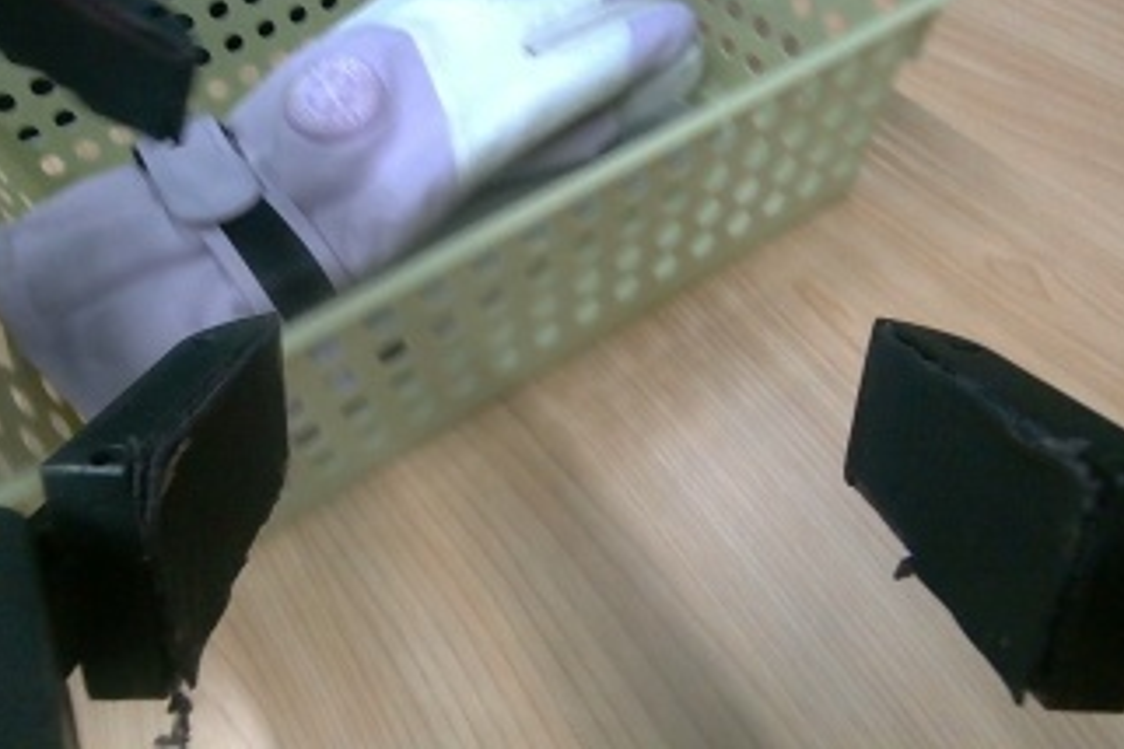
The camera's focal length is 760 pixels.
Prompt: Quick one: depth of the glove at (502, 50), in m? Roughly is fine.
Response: 0.23 meters or so.

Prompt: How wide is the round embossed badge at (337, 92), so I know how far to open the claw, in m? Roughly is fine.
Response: I'd estimate 0.03 meters.

